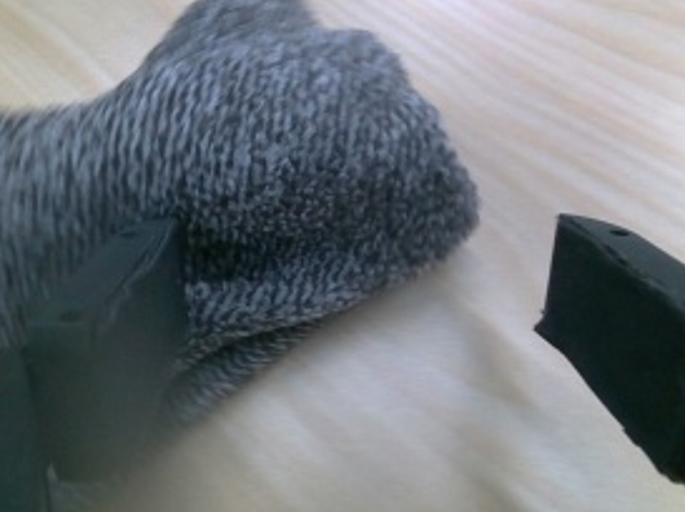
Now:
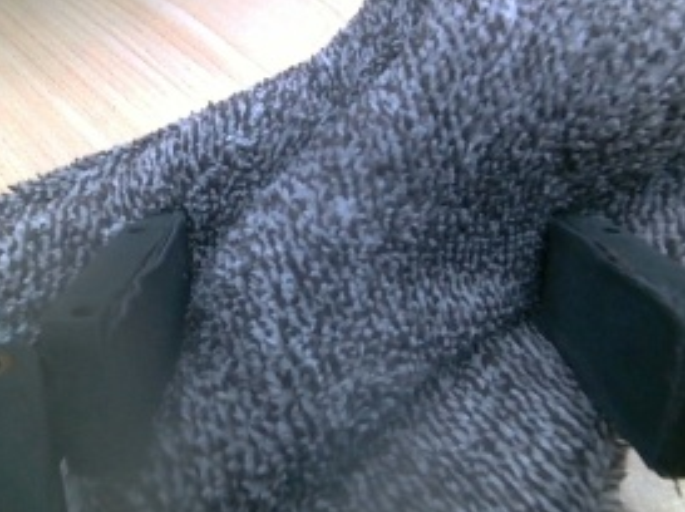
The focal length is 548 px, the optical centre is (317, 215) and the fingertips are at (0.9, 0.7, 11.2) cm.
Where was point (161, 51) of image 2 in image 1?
[30, 62]
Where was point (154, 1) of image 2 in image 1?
[40, 24]
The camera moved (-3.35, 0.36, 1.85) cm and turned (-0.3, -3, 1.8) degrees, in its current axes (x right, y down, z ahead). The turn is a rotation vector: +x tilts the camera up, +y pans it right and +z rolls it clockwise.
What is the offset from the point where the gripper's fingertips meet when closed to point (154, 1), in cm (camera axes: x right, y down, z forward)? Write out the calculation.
Match in image 1: (40, 24)
Lens distortion: small
With the camera's turn undone = (40, 24) rotated by (0.3, 3, -1.8) degrees = (69, 34)
Disparity in x = 69 - 154 = -85 px
Pixels from centre = 69 - 317 = -248 px
Depth = (focal length × move right - pixels from centre × move ahead) / disparity = (548 × (-3.35) - (-248) × 1.85) / (-85) = (-1835.8 - (-458.8)) / (-85) = -1377 / (-85) = 16.2 cm
Right of the camera = (x - centre x) × depth / focal length = (154 - 317) × 16.2 / 548 = -4.8 cm
Down from the camera = (y - centre y) × depth / focal length = (1 - 215) × 16.2 / 548 = -6.3 cm
Offset = (right, down, depth) - fingertips = (-4.8, -6.3, 16.2) - (0.9, 0.7, 11.2) = (-5.7, -7.0, 5.0) cm
If I closed now, would that point be between the fingertips? no
